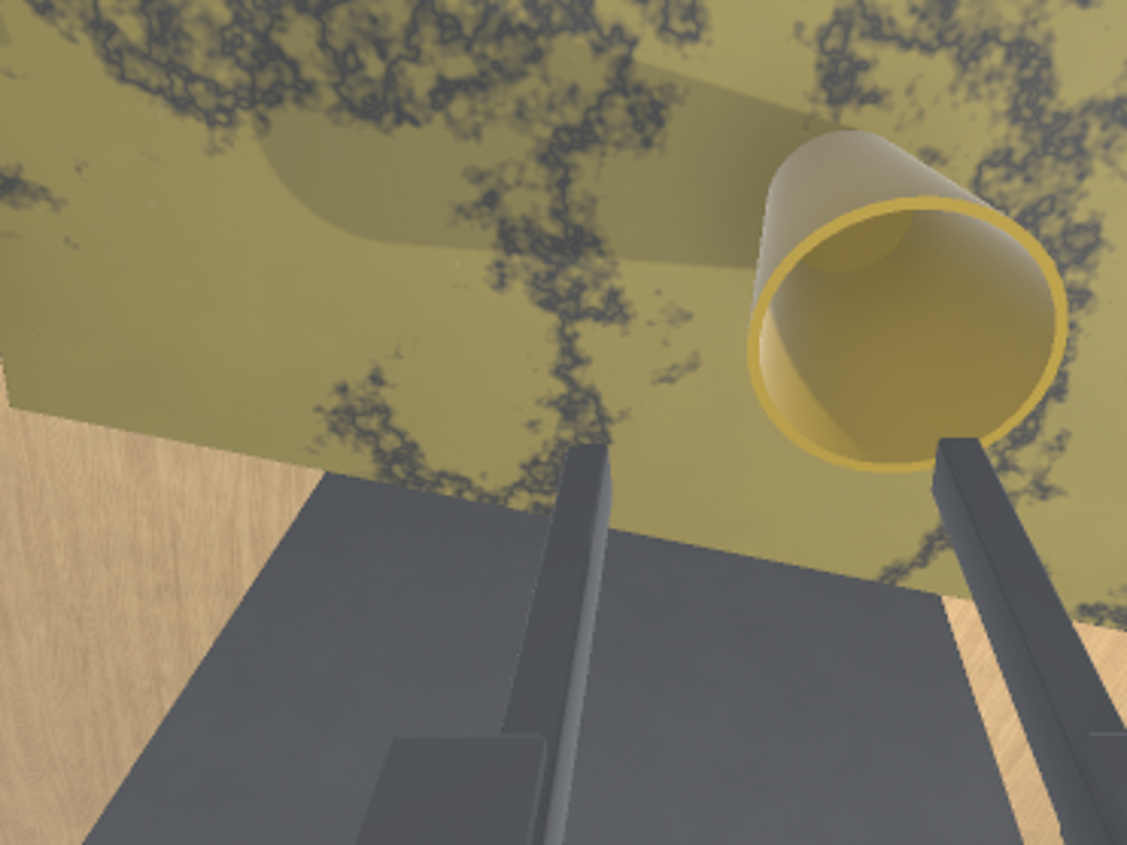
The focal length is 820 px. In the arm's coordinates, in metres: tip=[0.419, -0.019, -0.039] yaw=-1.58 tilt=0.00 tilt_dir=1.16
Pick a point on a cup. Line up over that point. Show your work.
Cup: pixel (894, 308)
Going straight down, the gripper lands at: (753, 319)
Error right in the picture: about 0.050 m
Error up in the picture: about -0.033 m
Picture right, in the arm's axes = (cos(yaw), sin(yaw)) = (cos(-1.58), sin(-1.58)) = (-0.009, -1.000)
Picture up, in the arm's axes = (-sin(yaw), cos(yaw)) = (1.000, -0.009)
Move = error right * picture right + error up * picture up = 0.050 * (-0.009, -1.000) + (-0.033) * (1.000, -0.009) = (-0.033, -0.050) m
Goal = tip + move = (0.419, -0.019) + (-0.033, -0.050) = (0.386, -0.069) m
Length of the move = sqrt((-0.033)^2 + (-0.050)^2) = 0.060 m
Lined up to begin with (within 0.02 m)? 0.060 >= 0.02, so no
